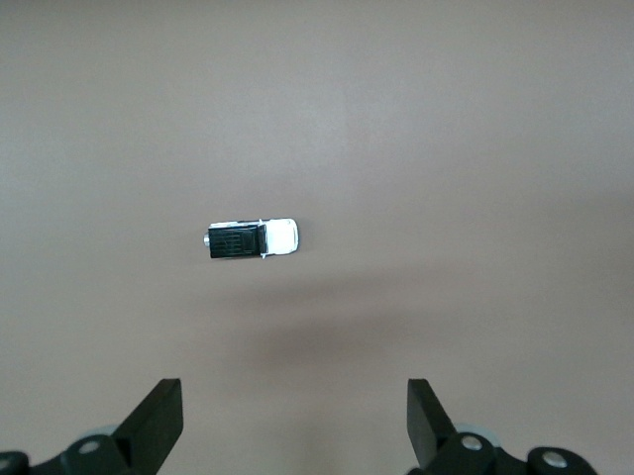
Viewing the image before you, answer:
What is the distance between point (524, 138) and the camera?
559 millimetres

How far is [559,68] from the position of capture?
0.546m

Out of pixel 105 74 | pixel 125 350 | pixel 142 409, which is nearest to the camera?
pixel 142 409

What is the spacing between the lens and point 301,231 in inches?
22.84

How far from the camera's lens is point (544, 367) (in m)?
0.605

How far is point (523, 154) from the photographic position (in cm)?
56.2

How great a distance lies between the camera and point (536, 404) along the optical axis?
61.3 centimetres

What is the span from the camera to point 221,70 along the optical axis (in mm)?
549

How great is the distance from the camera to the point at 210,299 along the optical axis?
595 mm

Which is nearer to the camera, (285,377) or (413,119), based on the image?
(413,119)

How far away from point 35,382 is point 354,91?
2.221 feet

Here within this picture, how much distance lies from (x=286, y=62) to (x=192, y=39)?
138mm

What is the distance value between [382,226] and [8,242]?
573 millimetres

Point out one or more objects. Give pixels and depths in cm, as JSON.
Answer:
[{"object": "jeep", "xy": [254, 237], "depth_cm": 54.0}]

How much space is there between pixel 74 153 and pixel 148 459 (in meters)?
0.575

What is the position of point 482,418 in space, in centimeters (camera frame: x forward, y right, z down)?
(61.7, 26.4, 28.6)

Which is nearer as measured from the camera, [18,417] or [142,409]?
[142,409]

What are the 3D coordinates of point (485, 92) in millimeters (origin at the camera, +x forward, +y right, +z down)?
(551, 240, -216)
